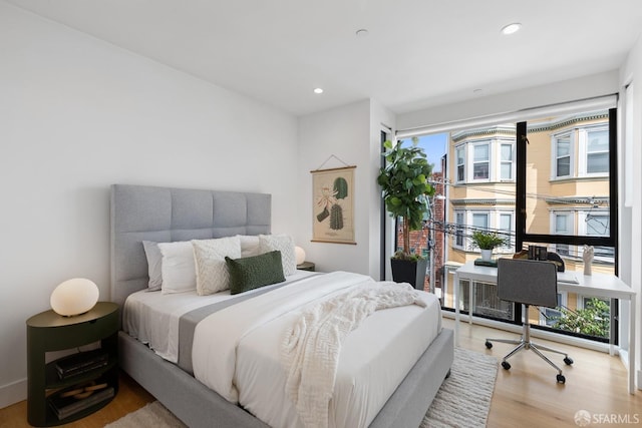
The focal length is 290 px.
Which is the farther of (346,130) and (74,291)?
(346,130)

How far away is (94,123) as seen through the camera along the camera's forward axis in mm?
2338

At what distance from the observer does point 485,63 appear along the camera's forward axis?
271 centimetres

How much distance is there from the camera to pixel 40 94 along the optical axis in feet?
6.86

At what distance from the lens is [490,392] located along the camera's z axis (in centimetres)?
214

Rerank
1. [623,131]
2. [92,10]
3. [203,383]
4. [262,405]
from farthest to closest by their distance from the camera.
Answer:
1. [623,131]
2. [92,10]
3. [203,383]
4. [262,405]

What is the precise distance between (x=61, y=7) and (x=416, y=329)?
127 inches

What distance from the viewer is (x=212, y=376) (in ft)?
5.17

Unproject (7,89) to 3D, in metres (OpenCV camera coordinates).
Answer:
(-2.12, -0.84, 1.96)

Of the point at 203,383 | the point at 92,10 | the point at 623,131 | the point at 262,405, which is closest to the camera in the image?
the point at 262,405

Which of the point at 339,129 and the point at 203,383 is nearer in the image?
the point at 203,383

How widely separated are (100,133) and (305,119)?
2504mm

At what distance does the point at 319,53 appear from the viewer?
2.58m

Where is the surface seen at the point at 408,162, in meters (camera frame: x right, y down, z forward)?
(1.09, -0.63, 3.59)

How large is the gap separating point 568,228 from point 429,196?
4.83 feet

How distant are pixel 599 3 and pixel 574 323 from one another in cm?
295

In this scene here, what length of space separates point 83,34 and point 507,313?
4.97 m

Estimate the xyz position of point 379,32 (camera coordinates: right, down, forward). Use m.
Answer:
(0.46, -1.42, 2.27)

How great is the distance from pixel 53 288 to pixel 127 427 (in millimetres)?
1175

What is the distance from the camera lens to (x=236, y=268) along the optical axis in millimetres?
2359

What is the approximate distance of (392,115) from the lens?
408 cm

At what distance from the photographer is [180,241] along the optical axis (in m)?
2.73
